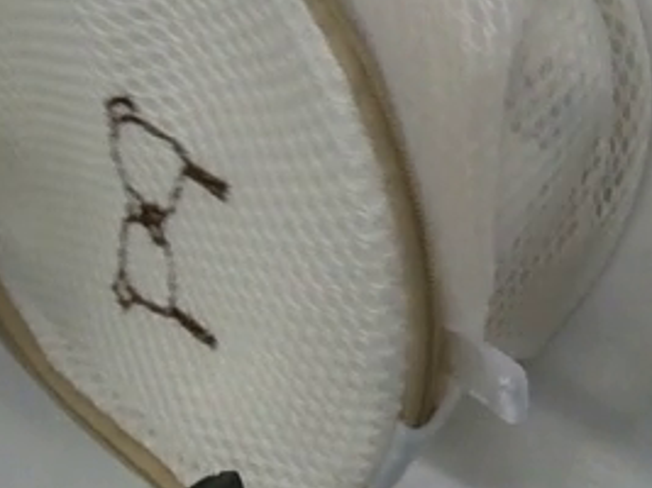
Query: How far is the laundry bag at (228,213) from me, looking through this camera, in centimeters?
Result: I'd say 20.0 cm.
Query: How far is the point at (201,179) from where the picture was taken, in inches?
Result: It's about 8.0 in away.
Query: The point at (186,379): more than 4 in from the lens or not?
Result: yes
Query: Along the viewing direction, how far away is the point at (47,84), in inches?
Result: It's roughly 9.2 in from the lens.
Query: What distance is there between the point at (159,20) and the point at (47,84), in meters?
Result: Just about 0.050 m.
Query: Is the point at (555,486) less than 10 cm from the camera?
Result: no
